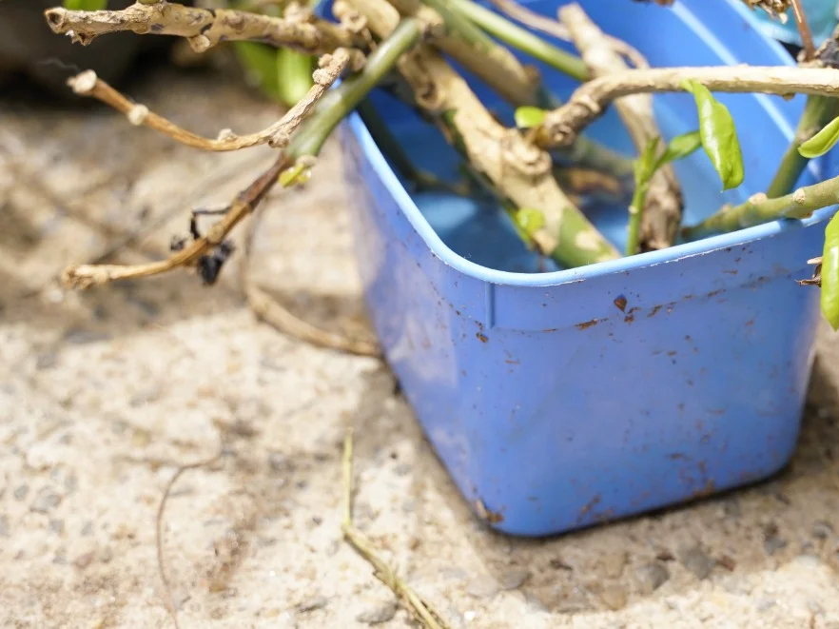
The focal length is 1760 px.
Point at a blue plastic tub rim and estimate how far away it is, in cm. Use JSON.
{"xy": [594, 268], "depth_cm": 56.0}
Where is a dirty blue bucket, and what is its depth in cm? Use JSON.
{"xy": [595, 330], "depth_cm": 58.2}
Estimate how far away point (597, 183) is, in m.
0.73
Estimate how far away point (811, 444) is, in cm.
69.2
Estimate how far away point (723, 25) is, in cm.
69.3
